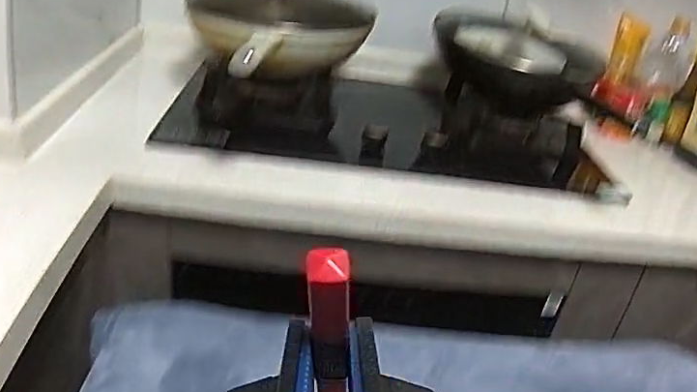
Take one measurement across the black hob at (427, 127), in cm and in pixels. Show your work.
Physical size ~ 71.3 cm
Edge pixels: (179, 95), (583, 148)
Size in the image = sqrt((583 - 179)**2 + (148 - 95)**2) = 407 px
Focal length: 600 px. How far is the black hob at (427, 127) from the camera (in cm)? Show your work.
Distance from the camera = focal length * physical size / size in the image = 600 * 71.3 / 407 = 105.1 cm
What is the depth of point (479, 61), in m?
0.933
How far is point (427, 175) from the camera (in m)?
0.873
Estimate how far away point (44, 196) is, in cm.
67.2
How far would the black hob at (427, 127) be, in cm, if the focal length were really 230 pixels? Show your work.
Distance from the camera = focal length * physical size / size in the image = 230 * 71.3 / 407 = 40.3 cm
